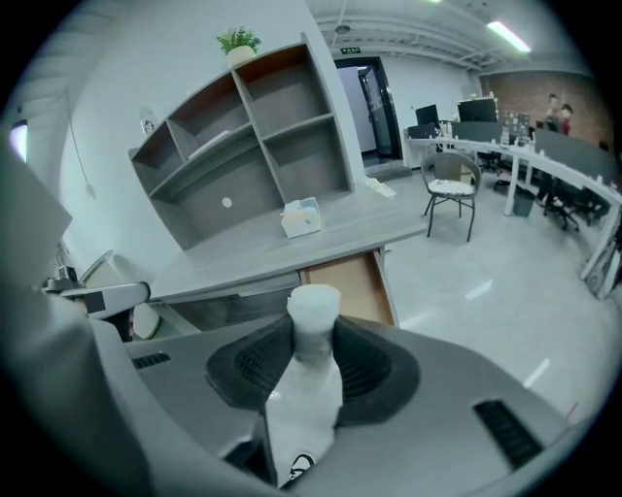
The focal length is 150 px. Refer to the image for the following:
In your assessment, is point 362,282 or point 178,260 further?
point 178,260

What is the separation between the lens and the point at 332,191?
22.59 inches

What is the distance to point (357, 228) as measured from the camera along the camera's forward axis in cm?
30.2

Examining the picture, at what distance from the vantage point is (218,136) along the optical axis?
367 mm

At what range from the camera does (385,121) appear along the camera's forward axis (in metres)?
2.256

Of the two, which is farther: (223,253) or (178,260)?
(178,260)

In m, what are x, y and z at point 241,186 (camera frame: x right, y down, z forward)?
(-0.316, -0.258, 0.580)

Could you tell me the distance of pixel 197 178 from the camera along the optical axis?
52.5 cm

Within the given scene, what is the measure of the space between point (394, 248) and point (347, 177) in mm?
909

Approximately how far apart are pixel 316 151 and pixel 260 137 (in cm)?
22.2

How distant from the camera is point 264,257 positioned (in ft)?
1.059

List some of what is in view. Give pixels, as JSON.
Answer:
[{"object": "small white bottle", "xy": [314, 310]}]

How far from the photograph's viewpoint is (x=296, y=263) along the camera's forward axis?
0.891 ft

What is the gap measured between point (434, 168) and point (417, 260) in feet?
2.881

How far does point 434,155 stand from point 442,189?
1.194 ft

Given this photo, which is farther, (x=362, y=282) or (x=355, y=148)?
(x=355, y=148)

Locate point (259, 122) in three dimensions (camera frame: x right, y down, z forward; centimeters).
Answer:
(-18.9, -43.3, 40.9)

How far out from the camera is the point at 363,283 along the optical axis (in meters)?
0.348
